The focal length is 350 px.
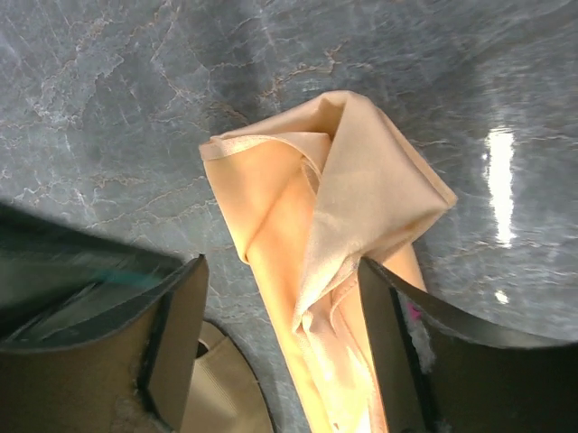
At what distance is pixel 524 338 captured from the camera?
0.068 m

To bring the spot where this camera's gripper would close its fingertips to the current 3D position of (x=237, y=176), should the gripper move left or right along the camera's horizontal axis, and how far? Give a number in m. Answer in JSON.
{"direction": "left", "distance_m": 0.023}

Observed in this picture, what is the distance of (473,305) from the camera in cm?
18.5

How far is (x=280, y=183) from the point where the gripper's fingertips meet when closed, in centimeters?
4.8

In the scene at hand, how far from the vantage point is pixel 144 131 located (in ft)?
0.738

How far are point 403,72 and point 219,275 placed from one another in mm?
170

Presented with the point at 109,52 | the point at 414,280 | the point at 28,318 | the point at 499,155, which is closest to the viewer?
the point at 28,318

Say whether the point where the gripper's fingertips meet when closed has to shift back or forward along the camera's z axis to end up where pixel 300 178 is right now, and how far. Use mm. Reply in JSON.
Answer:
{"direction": "forward", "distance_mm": 26}

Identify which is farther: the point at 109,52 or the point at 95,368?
the point at 109,52

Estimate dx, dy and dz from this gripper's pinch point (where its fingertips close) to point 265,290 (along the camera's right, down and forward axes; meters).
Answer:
(-0.011, 0.023, 0.064)

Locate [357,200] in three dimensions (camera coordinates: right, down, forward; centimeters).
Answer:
(2.8, -0.7, 14.4)

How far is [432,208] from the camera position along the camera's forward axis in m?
0.130

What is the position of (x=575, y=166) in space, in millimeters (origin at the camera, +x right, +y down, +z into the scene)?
(121, -21, 146)

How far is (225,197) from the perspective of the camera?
19.0 centimetres

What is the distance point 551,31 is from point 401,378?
14.0 cm

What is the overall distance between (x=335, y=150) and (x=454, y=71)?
0.204ft

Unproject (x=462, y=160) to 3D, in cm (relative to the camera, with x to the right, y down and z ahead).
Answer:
(8.1, -2.6, 16.2)

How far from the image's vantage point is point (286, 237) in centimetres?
19.9

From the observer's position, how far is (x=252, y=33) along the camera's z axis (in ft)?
0.579

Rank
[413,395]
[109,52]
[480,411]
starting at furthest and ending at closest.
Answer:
[109,52] → [413,395] → [480,411]

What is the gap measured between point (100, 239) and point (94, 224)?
150mm

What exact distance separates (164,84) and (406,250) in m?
0.165

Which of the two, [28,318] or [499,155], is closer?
[28,318]

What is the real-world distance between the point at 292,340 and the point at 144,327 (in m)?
0.148

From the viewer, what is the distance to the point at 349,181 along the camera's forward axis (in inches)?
5.70

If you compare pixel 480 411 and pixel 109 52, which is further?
pixel 109 52

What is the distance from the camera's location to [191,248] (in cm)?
24.6
